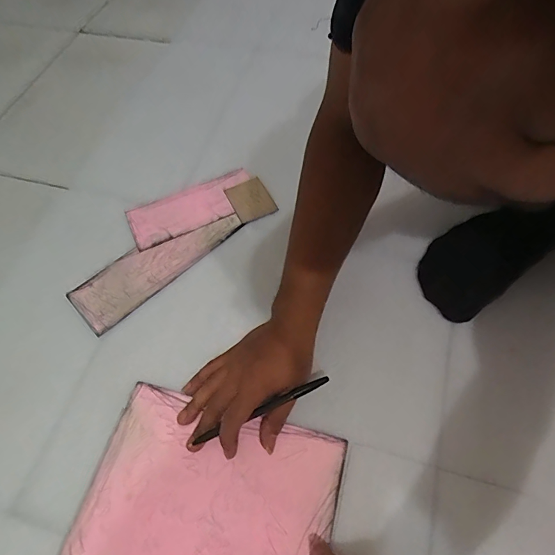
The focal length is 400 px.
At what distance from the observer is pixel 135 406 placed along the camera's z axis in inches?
17.44

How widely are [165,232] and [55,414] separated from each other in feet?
0.849

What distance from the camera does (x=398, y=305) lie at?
0.491 m

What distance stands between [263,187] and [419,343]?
1.003 feet

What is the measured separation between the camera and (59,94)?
2.386 ft

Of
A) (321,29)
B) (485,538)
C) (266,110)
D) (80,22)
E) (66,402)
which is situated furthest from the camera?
(80,22)

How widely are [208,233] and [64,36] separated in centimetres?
61.4

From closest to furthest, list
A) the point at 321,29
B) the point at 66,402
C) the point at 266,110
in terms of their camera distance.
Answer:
the point at 66,402, the point at 266,110, the point at 321,29

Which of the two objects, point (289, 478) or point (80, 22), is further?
point (80, 22)

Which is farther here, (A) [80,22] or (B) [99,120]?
(A) [80,22]

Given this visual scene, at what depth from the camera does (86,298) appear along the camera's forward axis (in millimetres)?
515

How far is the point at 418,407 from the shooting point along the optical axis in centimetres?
43.1

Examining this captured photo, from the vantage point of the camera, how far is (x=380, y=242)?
532mm

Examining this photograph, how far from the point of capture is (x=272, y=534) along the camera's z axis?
37.9 cm

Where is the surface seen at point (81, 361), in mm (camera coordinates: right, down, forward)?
(-227, 97, 466)

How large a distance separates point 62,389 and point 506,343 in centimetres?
50.2

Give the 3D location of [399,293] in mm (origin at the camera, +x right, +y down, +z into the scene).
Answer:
(152, 20, 499)

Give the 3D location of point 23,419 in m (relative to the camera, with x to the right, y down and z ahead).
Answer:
(-0.272, 0.153, 0.433)

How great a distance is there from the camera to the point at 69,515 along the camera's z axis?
397 millimetres

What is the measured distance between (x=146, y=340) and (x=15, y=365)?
153mm

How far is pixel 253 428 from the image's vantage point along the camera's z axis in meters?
0.425

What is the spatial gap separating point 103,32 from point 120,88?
0.702 feet

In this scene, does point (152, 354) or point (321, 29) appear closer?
point (152, 354)
